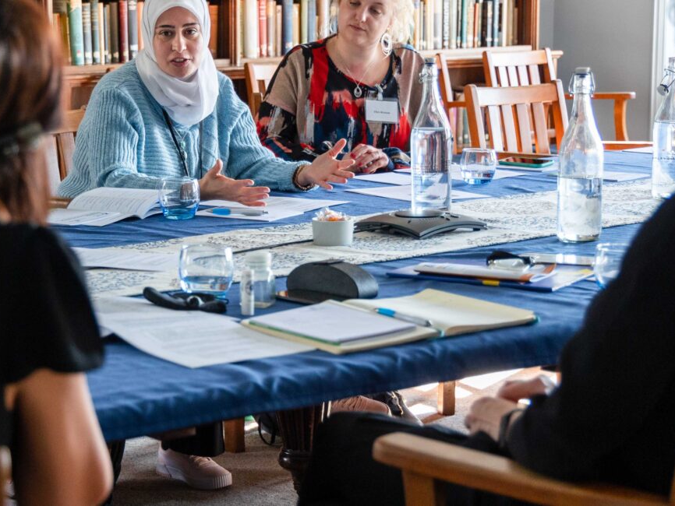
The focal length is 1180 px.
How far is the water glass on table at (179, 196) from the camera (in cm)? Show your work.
Endpoints: (179, 177), (179, 220)
True span: about 8.5 cm
Apparent span = 220 - 177 = 43 px
Distance = focal length * true span / apparent span = 1180 * 8.5 / 43 = 233.3 cm
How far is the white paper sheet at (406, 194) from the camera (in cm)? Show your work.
Endpoints: (356, 193), (480, 194)
True span: about 28.2 cm
Apparent span = sqrt((480 - 356)^2 + (194 - 193)^2) = 124 px
Distance = focal length * true span / apparent span = 1180 * 28.2 / 124 = 268.4 cm
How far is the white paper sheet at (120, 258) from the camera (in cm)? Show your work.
Endpoints: (78, 256), (178, 262)
True span: about 16.2 cm
Apparent span = sqrt((178 - 78)^2 + (262 - 256)^2) = 100 px
Distance = focal length * true span / apparent span = 1180 * 16.2 / 100 = 191.2 cm
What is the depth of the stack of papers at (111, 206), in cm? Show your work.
Endpoints: (52, 211), (160, 210)
True span: about 21.7 cm
Apparent span = sqrt((160 - 52)^2 + (211 - 210)^2) = 108 px
Distance = focal length * true span / apparent span = 1180 * 21.7 / 108 = 237.1 cm
